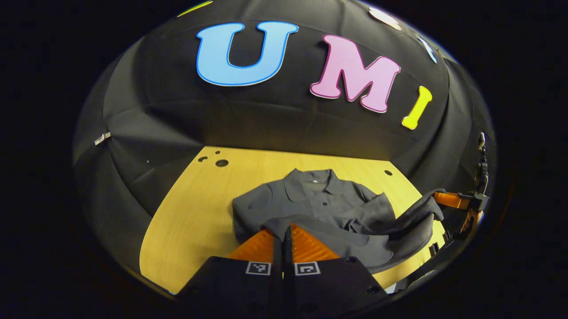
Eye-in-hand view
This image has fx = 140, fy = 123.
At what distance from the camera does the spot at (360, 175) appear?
57.3 centimeters
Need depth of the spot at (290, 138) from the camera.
59.2 centimeters
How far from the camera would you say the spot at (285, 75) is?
38.6 centimeters
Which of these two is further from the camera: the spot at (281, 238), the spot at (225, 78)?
the spot at (225, 78)
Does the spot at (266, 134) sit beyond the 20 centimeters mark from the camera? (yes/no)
yes
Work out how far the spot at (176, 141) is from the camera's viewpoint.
52.8 centimeters
